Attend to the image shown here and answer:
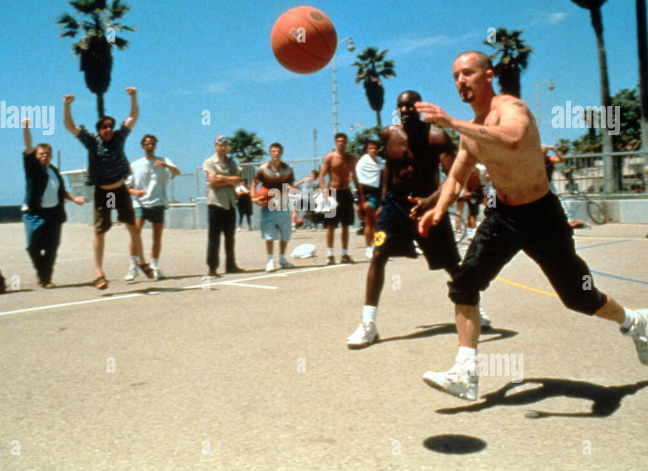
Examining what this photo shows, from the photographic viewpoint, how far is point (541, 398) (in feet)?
12.7

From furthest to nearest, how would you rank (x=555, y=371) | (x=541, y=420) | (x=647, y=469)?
(x=555, y=371) > (x=541, y=420) > (x=647, y=469)

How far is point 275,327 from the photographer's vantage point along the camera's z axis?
604cm

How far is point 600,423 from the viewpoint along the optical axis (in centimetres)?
345

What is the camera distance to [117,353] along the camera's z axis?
17.1 ft

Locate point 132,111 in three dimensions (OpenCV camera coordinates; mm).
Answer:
(-2366, -1537, 8361)

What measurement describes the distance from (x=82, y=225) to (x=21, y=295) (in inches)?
1037

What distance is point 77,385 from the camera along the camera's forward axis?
4.36m

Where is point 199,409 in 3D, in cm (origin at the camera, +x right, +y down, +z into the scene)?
(-70, 97, 381)

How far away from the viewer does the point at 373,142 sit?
11.3 meters

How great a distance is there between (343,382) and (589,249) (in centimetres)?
925

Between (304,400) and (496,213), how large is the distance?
154cm

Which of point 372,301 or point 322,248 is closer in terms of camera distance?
point 372,301

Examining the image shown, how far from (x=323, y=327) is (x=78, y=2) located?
32979 millimetres

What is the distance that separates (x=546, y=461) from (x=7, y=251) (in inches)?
645

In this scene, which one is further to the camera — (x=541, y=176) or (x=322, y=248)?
(x=322, y=248)

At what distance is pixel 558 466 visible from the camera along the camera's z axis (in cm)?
292

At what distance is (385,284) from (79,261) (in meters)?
7.53

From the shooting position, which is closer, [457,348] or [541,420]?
[541,420]

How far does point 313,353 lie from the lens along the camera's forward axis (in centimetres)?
503

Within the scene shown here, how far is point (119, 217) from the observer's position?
8.92 m

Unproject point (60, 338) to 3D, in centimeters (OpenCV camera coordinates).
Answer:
(-227, 89, 581)

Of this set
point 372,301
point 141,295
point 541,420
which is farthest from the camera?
point 141,295
